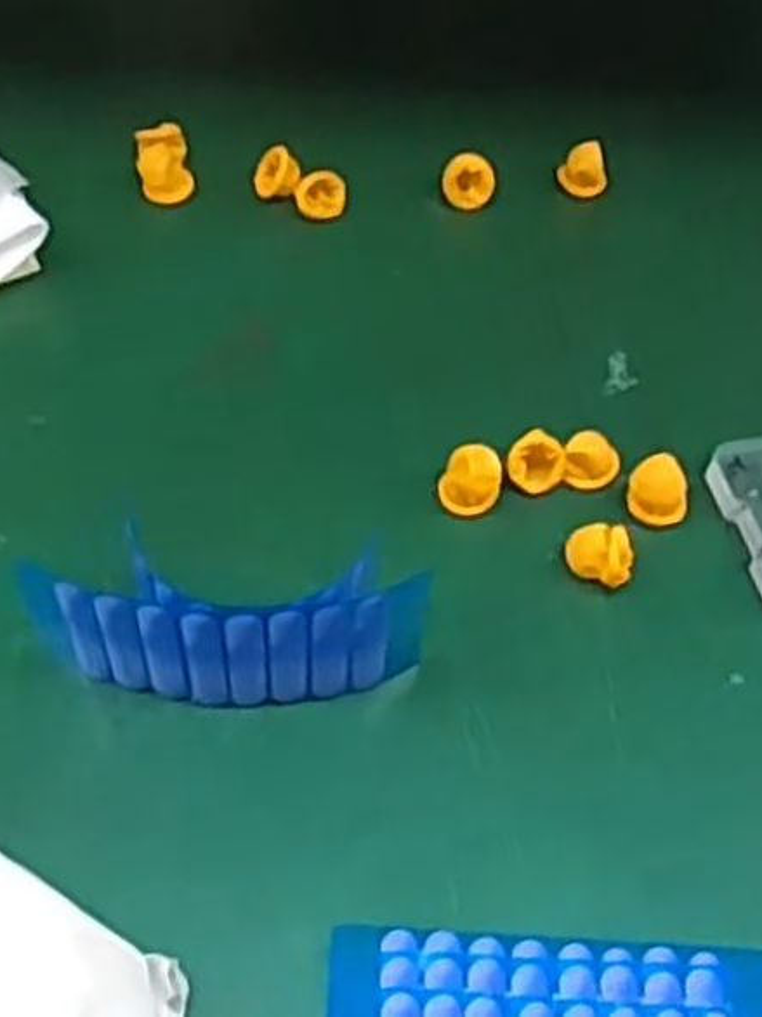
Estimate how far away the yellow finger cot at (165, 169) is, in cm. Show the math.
Edge pixels: (156, 123), (174, 206)
Real size ~ 3.4 cm
Apparent size = sqrt((174 - 156)**2 + (206 - 123)**2) = 85 px
Focal length ~ 1220 px
Depth = focal length * real size / apparent size = 1220 * 3.4 / 85 = 48.8 cm
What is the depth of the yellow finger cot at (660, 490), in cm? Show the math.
Edge pixels: (656, 452), (656, 528)
Real size ~ 2.6 cm
Apparent size = 528 - 452 = 76 px
Depth = focal length * real size / apparent size = 1220 * 2.6 / 76 = 41.7 cm
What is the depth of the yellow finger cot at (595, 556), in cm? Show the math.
Edge pixels: (563, 556), (635, 556)
Real size ~ 2.3 cm
Apparent size = 635 - 563 = 72 px
Depth = focal length * real size / apparent size = 1220 * 2.3 / 72 = 39.0 cm
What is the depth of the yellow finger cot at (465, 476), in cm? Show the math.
Edge pixels: (469, 443), (469, 519)
Real size ~ 2.6 cm
Apparent size = 519 - 443 = 76 px
Depth = focal length * real size / apparent size = 1220 * 2.6 / 76 = 41.7 cm
